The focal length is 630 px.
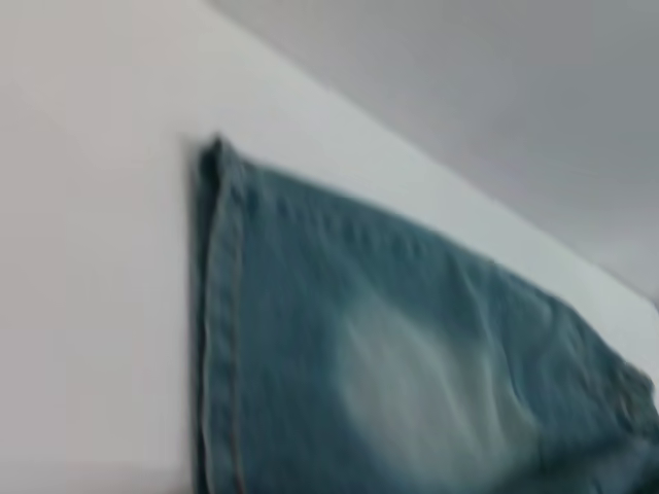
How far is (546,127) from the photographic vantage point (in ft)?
1.45

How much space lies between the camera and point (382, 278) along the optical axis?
0.33 meters

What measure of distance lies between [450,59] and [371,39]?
52mm

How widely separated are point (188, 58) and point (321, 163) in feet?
0.29

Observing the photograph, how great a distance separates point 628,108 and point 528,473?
0.25 m

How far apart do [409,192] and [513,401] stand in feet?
0.46

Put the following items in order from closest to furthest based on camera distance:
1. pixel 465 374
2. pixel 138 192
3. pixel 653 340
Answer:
pixel 138 192 < pixel 465 374 < pixel 653 340

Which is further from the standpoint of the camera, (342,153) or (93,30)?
(342,153)

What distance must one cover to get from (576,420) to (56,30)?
0.37m

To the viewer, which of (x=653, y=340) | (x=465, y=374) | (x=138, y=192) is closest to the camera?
(x=138, y=192)

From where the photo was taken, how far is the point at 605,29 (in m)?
0.36

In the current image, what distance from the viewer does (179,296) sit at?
0.756 ft

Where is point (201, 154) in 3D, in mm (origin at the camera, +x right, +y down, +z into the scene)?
(-53, -42, 276)

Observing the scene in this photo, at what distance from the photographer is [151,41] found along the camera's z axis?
289mm

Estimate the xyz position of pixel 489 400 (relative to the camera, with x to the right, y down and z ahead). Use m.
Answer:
(0.092, 0.083, 0.346)

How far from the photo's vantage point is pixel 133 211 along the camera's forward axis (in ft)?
0.77

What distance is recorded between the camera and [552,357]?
43.3cm

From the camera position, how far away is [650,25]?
36.2 centimetres

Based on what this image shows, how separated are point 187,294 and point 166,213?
34 mm

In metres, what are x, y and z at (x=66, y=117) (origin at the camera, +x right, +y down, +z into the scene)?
(-0.094, -0.048, 0.232)

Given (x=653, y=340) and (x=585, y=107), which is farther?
(x=653, y=340)

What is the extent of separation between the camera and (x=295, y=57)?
0.37m
